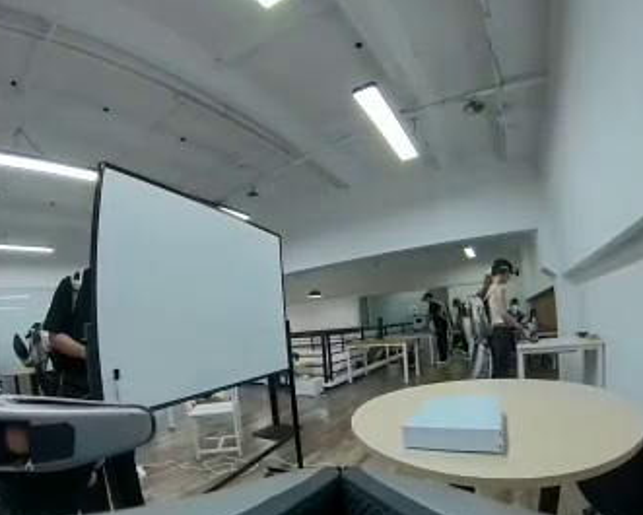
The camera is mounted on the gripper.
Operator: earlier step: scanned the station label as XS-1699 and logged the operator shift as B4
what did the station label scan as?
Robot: it scanned as XS-1699
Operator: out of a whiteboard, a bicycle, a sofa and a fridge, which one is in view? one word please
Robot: whiteboard
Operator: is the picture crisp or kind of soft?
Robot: it's a bit soft and low-res, so the finer details are blurry.
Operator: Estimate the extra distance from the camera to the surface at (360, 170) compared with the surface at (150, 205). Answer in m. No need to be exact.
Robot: 3.4 meters.
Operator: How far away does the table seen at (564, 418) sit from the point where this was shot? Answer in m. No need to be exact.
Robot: 0.6 meters.
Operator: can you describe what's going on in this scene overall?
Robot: it's an indoor workspace with a big whiteboard on a stand and a round light wood table with a pale blue box-like item on it. a few people are standing around in the background near other tables, some with gear on their heads or backs. long ceiling lights hang over the room.
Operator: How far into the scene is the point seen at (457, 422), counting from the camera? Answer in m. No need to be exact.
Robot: 0.6 meters.
